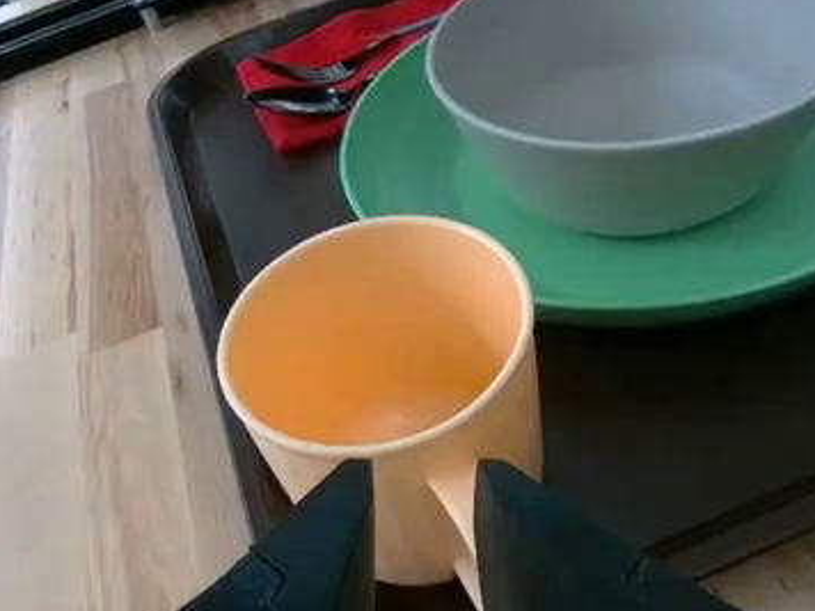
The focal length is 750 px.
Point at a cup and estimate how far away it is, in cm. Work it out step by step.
Location: (378, 326)
Edge pixels: (368, 220), (390, 581)
Apparent span = sqrt((390 - 368)^2 + (581 - 220)^2) = 362 px
True span ≈ 11.0 cm
Depth = focal length * true span / apparent span = 750 * 11.0 / 362 = 22.8 cm
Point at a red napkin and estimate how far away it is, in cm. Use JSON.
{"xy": [339, 40], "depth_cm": 48.9}
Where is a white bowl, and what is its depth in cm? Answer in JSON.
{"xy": [639, 69], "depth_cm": 37.4}
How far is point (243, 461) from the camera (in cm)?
27.5
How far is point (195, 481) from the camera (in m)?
0.301
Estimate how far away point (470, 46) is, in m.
0.351
